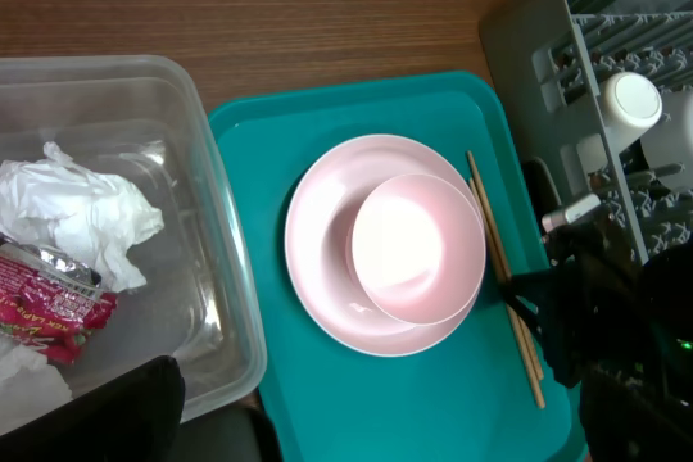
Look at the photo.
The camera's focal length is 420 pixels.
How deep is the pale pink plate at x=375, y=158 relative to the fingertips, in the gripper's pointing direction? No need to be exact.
284 mm
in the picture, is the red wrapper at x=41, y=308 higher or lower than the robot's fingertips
higher
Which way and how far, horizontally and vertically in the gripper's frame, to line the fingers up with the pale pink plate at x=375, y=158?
left: 8 mm / down: 30 mm
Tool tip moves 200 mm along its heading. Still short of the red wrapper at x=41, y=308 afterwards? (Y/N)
N
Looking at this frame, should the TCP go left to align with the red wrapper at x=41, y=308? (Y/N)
Y
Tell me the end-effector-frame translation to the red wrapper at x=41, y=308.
left: 191 mm / down: 67 mm / forward: 117 mm
